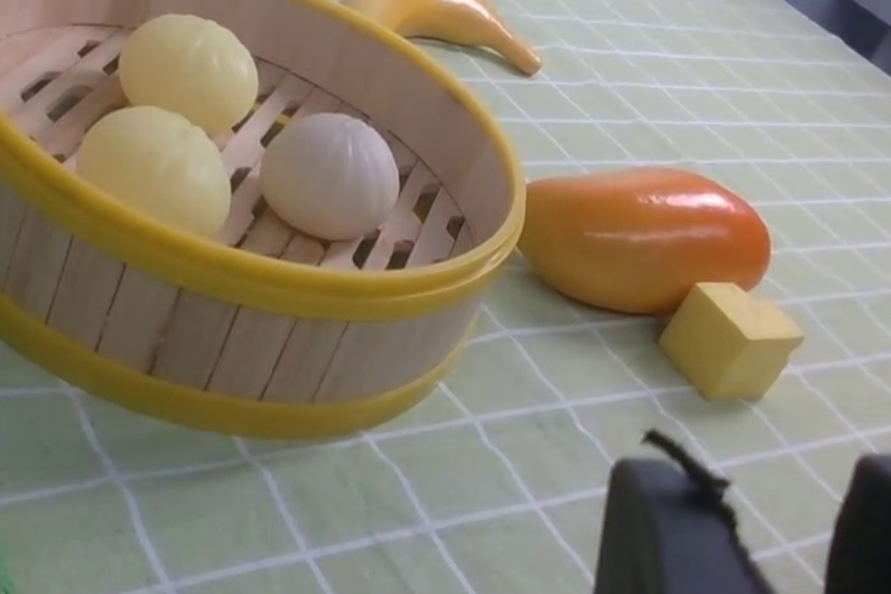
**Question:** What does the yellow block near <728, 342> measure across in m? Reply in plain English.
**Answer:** To fit around the yellow block near <728, 342>, the fingers should spread 0.047 metres.

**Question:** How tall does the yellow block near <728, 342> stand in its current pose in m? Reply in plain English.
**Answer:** As it sits, the yellow block near <728, 342> is 0.039 metres tall.

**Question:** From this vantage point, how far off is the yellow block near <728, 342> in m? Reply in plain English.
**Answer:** In camera coordinates, the yellow block near <728, 342> has a depth of 0.508 metres.

